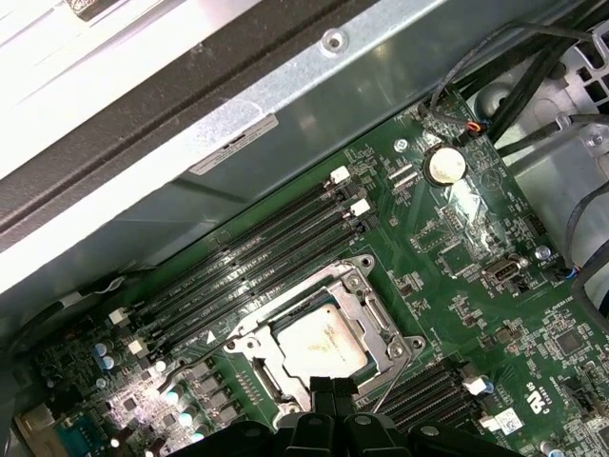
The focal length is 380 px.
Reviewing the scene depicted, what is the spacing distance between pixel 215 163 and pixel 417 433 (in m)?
0.095

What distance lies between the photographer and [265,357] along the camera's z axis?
219 millimetres

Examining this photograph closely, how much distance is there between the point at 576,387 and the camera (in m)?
0.213

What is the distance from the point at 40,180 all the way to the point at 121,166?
16 millimetres

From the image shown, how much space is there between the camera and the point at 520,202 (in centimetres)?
21.2

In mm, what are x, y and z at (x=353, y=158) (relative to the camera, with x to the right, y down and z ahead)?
(28, -43, 217)

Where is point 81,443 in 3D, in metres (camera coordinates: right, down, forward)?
(-0.135, 0.126, 0.224)

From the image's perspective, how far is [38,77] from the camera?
0.254 metres

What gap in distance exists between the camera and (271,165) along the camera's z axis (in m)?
0.163

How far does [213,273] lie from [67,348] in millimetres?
106

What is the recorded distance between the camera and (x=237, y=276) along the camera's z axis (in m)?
0.222

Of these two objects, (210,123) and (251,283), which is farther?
(251,283)

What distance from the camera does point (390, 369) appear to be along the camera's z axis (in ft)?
0.708

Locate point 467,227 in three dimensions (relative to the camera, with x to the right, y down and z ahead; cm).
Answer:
(9.3, -0.4, 21.4)

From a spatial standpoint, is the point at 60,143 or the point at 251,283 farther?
the point at 251,283

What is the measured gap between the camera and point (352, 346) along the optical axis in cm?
21.2

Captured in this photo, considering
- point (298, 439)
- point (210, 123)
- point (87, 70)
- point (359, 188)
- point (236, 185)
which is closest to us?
point (210, 123)

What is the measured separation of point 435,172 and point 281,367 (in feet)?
0.463

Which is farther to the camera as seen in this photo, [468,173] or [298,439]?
[468,173]

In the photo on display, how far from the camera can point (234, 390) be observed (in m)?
0.225

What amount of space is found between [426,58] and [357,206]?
0.272 feet

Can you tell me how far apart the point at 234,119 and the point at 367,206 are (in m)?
0.141

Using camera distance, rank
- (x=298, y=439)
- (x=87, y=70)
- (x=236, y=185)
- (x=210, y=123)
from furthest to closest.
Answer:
(x=87, y=70) > (x=236, y=185) > (x=298, y=439) > (x=210, y=123)
